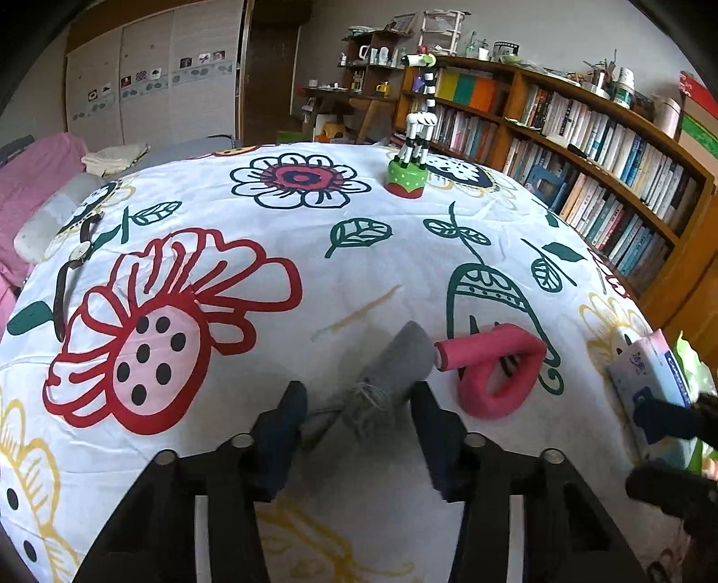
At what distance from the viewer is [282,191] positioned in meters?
0.24

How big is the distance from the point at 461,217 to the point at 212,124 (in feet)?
11.09

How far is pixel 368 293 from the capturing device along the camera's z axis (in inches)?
6.84

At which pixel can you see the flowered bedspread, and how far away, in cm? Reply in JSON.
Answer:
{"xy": [270, 279], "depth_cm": 16.8}

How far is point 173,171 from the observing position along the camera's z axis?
27.0cm

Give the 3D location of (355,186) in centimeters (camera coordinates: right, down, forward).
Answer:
(-0.6, -13.8, 27.2)

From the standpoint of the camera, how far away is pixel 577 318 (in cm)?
20.2

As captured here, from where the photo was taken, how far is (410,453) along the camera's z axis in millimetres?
116

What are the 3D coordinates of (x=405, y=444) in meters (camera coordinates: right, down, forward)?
(0.021, 0.060, 0.118)

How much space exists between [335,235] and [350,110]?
2627mm

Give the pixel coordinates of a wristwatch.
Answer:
[79, 253]

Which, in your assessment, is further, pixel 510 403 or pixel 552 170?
pixel 552 170

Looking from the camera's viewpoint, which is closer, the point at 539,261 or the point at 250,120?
the point at 539,261

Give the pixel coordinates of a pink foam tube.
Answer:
(493,372)

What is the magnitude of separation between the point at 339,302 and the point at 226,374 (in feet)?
0.25

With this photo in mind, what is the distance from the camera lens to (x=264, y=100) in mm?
3103

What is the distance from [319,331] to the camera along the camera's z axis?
0.493 feet

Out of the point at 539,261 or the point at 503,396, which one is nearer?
the point at 503,396

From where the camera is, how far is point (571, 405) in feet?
0.47

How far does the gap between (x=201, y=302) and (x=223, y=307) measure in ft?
0.05
